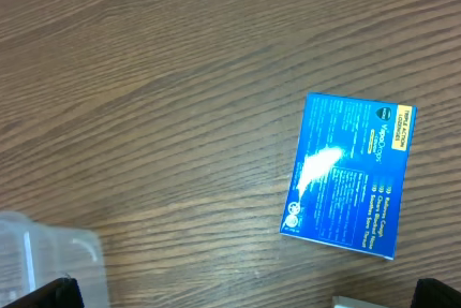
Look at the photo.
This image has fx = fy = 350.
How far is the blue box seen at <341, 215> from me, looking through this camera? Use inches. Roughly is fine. Maybe 10 in.
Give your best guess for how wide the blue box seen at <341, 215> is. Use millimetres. I'd estimate 79 mm.
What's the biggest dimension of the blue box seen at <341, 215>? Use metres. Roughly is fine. 0.11 m.
